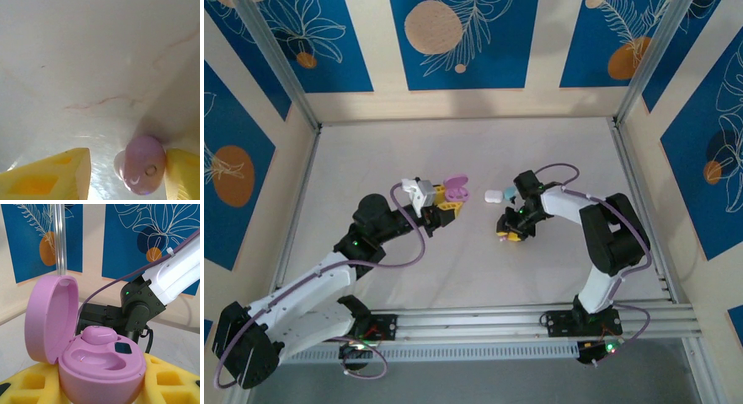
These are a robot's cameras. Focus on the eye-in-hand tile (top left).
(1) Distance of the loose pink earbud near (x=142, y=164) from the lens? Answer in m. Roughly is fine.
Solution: 0.09 m
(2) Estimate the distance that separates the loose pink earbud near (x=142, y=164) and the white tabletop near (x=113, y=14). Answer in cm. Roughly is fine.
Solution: 5 cm
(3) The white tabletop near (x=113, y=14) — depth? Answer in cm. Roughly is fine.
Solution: 7 cm
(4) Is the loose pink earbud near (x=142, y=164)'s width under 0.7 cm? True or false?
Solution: false
